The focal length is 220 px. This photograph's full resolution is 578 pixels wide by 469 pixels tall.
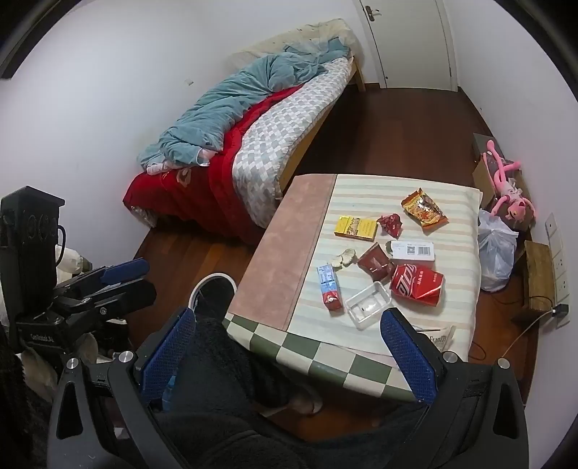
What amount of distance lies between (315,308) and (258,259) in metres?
0.224

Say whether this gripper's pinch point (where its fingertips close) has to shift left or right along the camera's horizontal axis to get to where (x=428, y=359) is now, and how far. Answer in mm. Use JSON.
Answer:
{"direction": "right", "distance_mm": 51}

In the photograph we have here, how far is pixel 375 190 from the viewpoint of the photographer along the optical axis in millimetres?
584

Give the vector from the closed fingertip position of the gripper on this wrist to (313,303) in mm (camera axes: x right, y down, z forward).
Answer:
(57, 95, 352)

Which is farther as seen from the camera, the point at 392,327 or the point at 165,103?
the point at 165,103

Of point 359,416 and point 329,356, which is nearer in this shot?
point 329,356

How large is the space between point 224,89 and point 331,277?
1.492 meters

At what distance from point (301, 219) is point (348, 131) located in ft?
4.435

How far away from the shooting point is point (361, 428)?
575mm

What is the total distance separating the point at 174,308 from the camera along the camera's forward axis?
4.044 feet

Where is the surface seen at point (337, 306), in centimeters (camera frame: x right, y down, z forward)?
(10.4, 12.8, 44.0)

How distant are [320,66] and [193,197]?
139.7cm

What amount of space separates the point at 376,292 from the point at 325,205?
0.972 feet

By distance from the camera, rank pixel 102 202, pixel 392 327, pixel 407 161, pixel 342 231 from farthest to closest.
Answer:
pixel 102 202, pixel 407 161, pixel 342 231, pixel 392 327

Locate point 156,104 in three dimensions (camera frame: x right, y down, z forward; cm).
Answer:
(-124.7, -135.0, 155.3)

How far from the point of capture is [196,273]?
4.332 feet

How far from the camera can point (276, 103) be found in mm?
1226

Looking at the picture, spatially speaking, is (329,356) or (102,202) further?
(102,202)

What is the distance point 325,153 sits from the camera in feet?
4.943

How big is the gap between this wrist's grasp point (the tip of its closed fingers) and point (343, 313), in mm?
351

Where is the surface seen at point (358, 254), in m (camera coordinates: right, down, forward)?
(0.168, 0.023, 0.503)

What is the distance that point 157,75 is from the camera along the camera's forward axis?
1425 millimetres

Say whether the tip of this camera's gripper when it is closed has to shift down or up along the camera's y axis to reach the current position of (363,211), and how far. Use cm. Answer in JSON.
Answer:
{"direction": "up", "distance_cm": 12.5}

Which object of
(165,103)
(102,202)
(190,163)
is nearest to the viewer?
(190,163)

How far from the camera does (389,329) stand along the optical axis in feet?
0.313

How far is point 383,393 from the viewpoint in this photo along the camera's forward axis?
1.050ft

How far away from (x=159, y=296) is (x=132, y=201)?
2.785 feet
